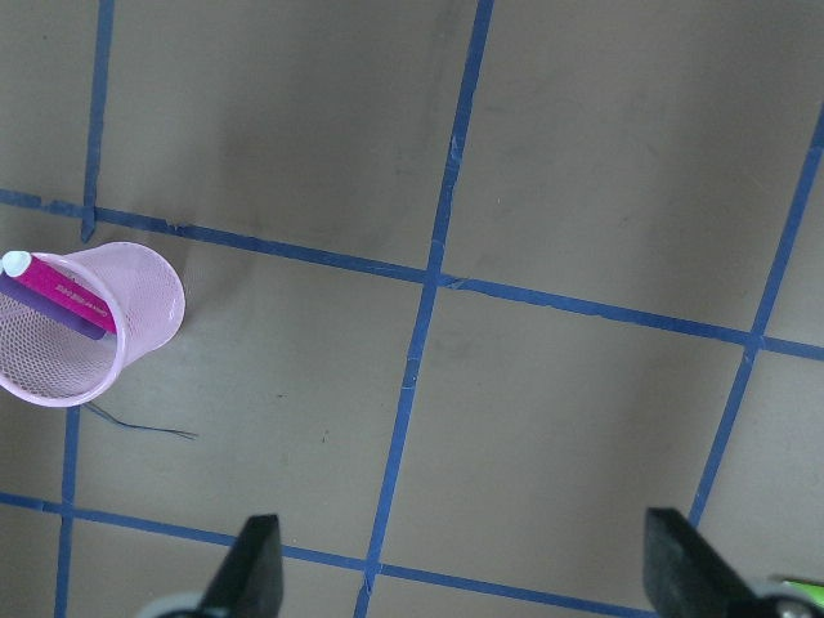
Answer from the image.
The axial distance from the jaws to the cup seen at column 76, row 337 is 10 in.
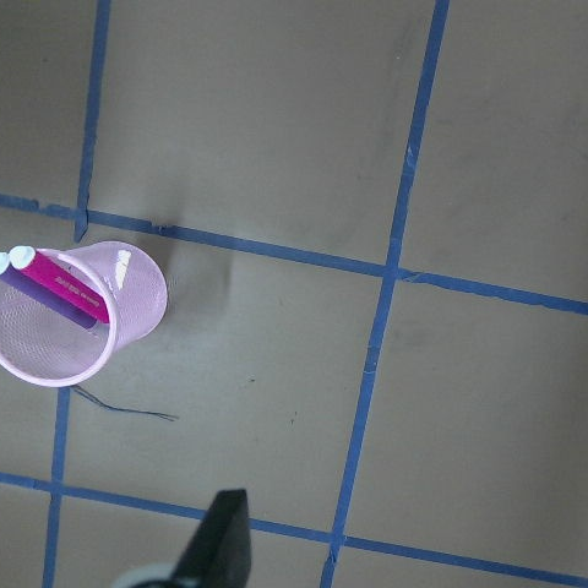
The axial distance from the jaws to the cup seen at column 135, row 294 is 10 in.
